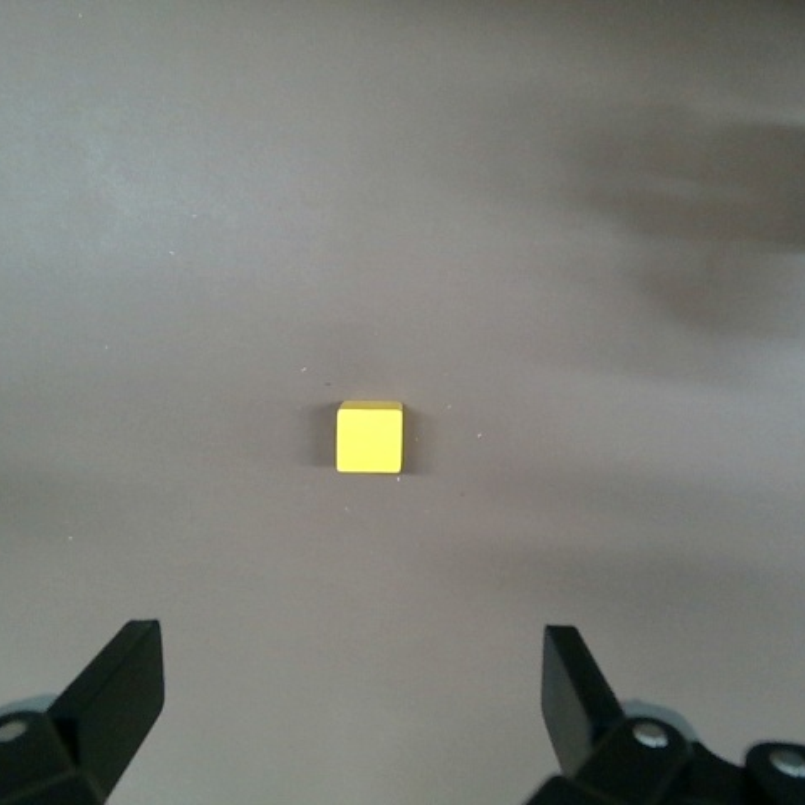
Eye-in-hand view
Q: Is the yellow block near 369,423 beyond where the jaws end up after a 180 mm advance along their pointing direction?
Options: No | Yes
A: Yes
